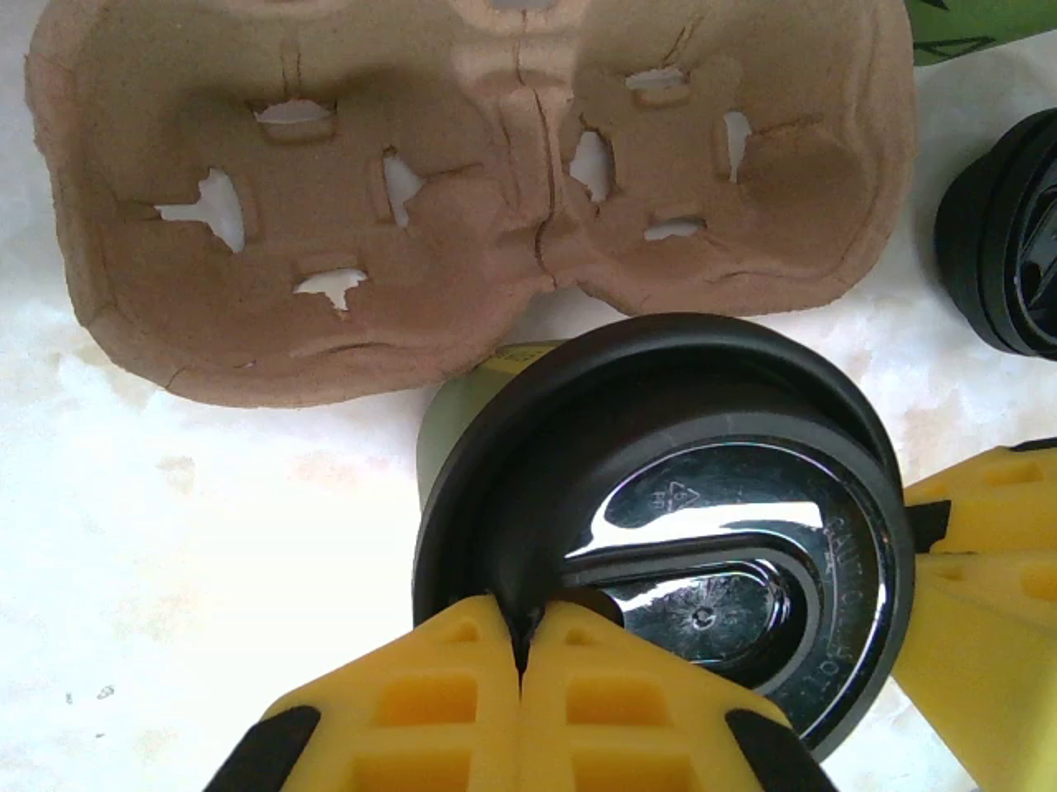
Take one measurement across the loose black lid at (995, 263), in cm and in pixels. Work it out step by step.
Actual size: about 7.1 cm
Edges: (995, 146), (995, 347)
Size in pixels = 347 - 146 = 201 px
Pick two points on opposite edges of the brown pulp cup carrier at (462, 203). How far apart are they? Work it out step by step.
Actual size: about 20.7 cm
Edges: (55, 203), (899, 203)
Size in pixels = 899 - 55 = 844 px
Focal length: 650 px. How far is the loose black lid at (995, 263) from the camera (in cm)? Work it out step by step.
Distance from the camera = focal length * actual size / size in pixels = 650 * 7.1 / 201 = 23.0 cm
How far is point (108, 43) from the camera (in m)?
0.131
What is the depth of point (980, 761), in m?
0.097
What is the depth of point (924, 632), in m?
0.107
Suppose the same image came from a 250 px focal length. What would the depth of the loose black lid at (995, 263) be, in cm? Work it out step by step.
Distance from the camera = focal length * actual size / size in pixels = 250 * 7.1 / 201 = 8.8 cm
